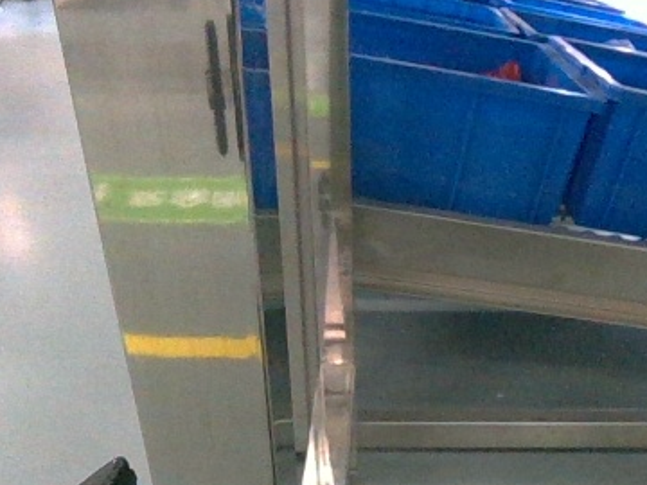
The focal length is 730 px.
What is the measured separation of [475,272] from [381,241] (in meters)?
0.12

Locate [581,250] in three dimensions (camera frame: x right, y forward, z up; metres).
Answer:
(0.296, 0.816, -0.008)

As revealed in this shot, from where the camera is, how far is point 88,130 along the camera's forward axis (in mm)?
171

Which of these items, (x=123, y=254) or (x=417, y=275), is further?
(x=417, y=275)

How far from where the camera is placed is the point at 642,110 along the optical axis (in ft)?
2.62

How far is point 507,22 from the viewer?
1326mm

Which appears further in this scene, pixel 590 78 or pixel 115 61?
pixel 590 78

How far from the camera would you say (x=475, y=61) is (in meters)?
1.09

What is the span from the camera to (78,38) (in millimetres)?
162

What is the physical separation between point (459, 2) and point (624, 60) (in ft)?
1.59

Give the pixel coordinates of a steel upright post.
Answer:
(184, 329)

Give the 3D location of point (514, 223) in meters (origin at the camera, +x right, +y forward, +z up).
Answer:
(0.219, 0.824, 0.022)

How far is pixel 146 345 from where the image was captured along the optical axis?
0.616 feet

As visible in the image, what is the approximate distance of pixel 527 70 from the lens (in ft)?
3.51

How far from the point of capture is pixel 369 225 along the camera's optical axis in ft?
2.70

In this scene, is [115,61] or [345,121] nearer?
[115,61]

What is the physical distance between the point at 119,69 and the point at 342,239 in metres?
0.60

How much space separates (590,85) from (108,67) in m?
0.79
